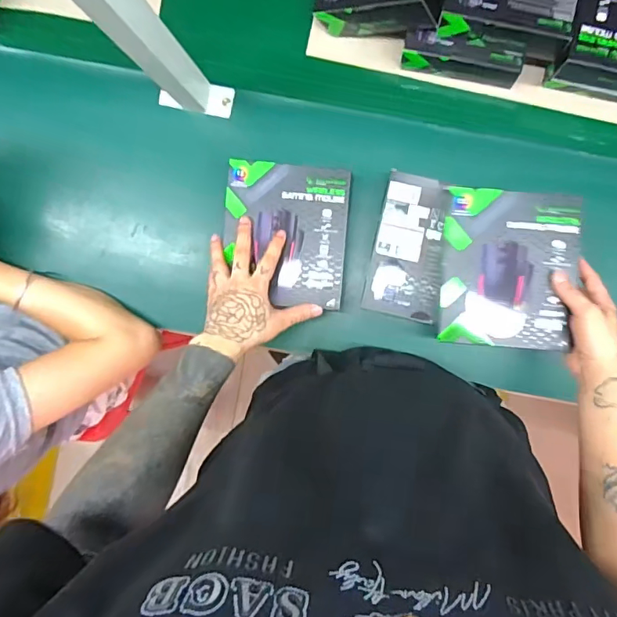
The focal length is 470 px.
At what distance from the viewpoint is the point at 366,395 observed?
0.428 meters

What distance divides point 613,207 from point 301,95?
521 mm

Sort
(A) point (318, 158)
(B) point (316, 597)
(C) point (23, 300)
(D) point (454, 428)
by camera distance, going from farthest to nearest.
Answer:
(A) point (318, 158), (C) point (23, 300), (D) point (454, 428), (B) point (316, 597)

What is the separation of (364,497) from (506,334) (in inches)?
12.15

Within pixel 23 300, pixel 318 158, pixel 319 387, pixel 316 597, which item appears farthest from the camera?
pixel 318 158

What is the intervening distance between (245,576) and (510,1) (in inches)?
24.20

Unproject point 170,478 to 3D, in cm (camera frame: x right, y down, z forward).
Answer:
(-12.3, 15.6, 46.5)

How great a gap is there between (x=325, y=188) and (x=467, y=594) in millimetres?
475

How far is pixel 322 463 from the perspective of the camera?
1.057ft

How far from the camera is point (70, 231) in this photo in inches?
27.68

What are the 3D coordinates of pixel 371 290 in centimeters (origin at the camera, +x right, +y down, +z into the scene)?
(8.6, -2.3, 60.2)

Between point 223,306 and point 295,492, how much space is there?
30.5 cm

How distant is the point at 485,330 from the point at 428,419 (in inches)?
6.98

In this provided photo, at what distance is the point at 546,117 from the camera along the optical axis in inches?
26.72

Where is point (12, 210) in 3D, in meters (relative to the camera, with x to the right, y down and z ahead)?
(-0.405, -0.140, 0.722)

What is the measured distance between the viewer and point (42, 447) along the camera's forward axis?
79.4 centimetres

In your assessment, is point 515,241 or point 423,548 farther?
point 515,241

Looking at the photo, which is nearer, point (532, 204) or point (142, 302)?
point (532, 204)

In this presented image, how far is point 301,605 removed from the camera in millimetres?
217

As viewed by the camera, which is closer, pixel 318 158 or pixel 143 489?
pixel 143 489

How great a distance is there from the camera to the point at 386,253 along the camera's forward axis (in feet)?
1.947

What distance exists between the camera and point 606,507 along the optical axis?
403 millimetres

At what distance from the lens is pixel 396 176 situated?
0.587 m
